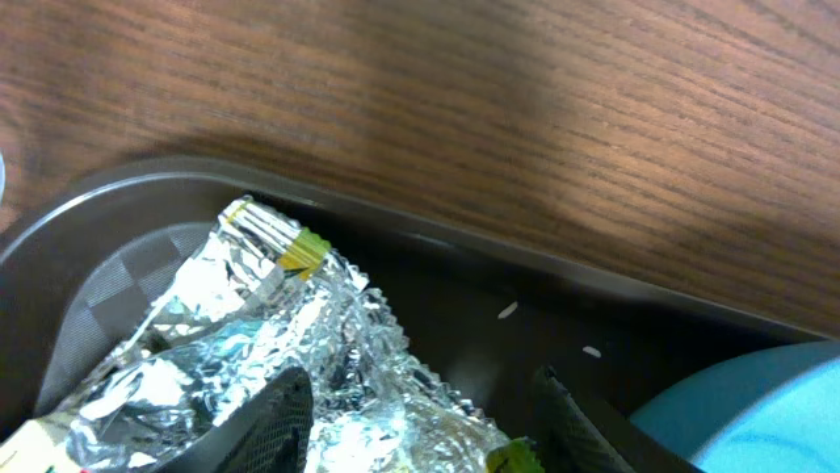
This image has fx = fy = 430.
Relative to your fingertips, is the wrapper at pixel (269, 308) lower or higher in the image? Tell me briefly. The wrapper at pixel (269, 308) is higher in the image.
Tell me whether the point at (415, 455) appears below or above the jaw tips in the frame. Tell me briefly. The point at (415, 455) appears below the jaw tips in the frame.
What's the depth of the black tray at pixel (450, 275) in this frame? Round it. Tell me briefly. 13 cm from the camera.
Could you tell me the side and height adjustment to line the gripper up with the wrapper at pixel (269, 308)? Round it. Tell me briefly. Shift 4 cm left and 1 cm up.
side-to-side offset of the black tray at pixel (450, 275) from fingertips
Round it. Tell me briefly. From here, 1 cm right.
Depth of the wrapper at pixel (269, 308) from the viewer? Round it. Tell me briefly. It's about 10 cm away.
